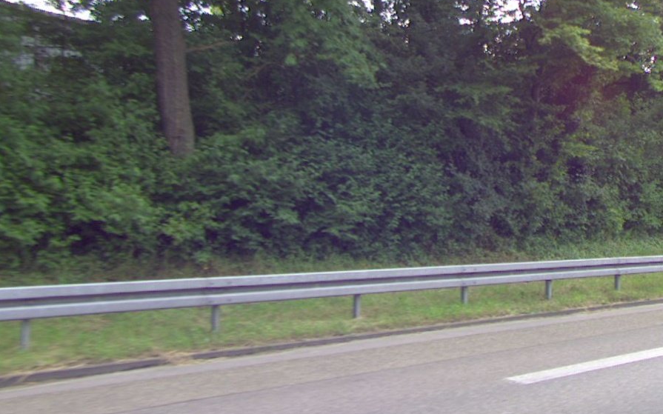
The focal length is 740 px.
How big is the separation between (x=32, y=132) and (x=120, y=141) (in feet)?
4.10

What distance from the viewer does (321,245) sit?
13.3 metres

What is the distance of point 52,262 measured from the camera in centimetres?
1075

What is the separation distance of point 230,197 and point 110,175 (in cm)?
182

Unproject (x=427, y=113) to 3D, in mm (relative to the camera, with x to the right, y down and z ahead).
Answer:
(1993, -1840, 15005)

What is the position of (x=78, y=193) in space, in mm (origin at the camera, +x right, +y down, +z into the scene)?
(-3563, -183, 10993)

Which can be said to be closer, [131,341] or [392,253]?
[131,341]

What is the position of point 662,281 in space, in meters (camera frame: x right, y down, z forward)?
(6.77, 1.47, 14.37)

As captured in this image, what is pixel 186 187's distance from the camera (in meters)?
12.3

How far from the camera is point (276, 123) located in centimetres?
1308

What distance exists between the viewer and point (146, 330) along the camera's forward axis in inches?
345

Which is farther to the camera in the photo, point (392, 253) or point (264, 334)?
point (392, 253)

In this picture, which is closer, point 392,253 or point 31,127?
point 31,127

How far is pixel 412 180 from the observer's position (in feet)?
46.4

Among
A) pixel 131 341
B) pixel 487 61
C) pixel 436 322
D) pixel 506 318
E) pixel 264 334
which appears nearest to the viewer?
pixel 131 341

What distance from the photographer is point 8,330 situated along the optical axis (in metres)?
8.33

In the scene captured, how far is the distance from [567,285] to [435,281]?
4.23 m

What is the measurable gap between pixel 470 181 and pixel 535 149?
90.8 inches

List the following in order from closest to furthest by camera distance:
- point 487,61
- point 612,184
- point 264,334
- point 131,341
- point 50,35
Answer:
1. point 131,341
2. point 264,334
3. point 487,61
4. point 50,35
5. point 612,184

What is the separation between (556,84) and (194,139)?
27.1 feet

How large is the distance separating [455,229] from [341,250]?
274 centimetres

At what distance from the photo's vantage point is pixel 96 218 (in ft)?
35.6

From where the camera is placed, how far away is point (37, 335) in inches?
331
